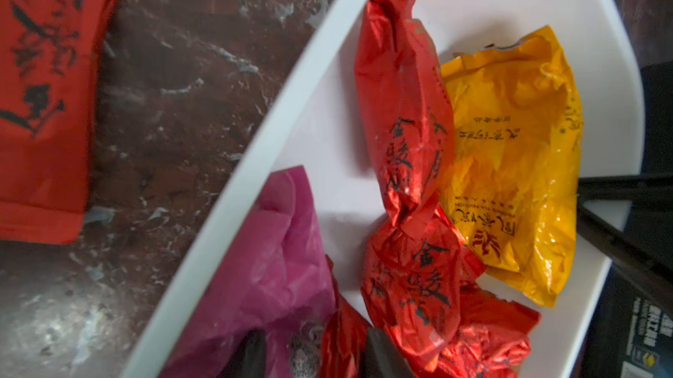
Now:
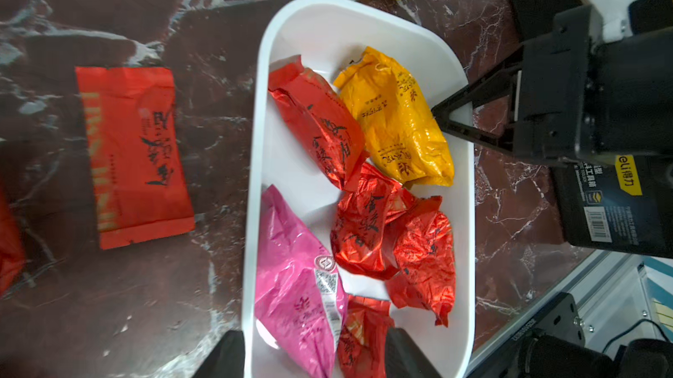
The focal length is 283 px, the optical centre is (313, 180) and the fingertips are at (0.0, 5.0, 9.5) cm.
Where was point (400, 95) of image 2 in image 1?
[560, 131]
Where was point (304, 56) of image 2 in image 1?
[421, 0]
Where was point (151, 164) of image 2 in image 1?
[13, 73]
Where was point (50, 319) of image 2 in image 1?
out of view
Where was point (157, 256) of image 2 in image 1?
out of view
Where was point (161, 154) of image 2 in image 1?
[47, 59]
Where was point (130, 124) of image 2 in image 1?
out of view
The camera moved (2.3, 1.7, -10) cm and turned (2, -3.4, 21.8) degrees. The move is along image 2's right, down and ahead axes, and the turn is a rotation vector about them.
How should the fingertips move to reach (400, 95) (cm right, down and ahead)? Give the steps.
Same point in image 1: (560, 131)
Lens distortion: small
Corrected for the turn = (560, 131) rotated by (-2, 3.4, -21.8) degrees = (551, 44)
Shift in x = 551 - 400 = 151 px
Pixels from centre = 551 - 313 = 238 px
Depth = (focal length * move right - pixels from centre * move ahead) / shift = (283 * 2.3 - 238 * (-10)) / 151 = (650.9 - (-2380)) / 151 = 3030.9 / 151 = 20.1 cm
Right of the camera: about 6.2 cm
Down from the camera: about -5.7 cm
From the fingertips = (right, down, depth) - fingertips = (6.2, -5.7, 20.1) - (0.0, 5.0, 9.5) = (6.2, -10.7, 10.6) cm
Between the fingers? no
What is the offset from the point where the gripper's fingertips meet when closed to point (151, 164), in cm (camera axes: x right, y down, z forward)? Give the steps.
Same point in image 1: (13, 73)
Lens distortion: small
Corrected for the turn = (13, 73) rotated by (-2, 3.4, -21.8) degrees = (33, 198)
Shift in x = 33 - 151 = -118 px
Pixels from centre = 33 - 313 = -280 px
Depth = (focal length * move right - pixels from centre * move ahead) / shift = (283 * 2.3 - (-280) * (-10)) / (-118) = (650.9 - 2800) / (-118) = -2149.1 / (-118) = 18.2 cm
Right of the camera = (x - centre x) * depth / focal length = (151 - 313) * 18.2 / 283 = -10.4 cm
Down from the camera = (y - centre y) * depth / focal length = (164 - 180) * 18.2 / 283 = -1.0 cm
From the fingertips = (right, down, depth) - fingertips = (-10.4, -1.0, 18.2) - (0.0, 5.0, 9.5) = (-10.4, -6.0, 8.7) cm
Between the fingers? no
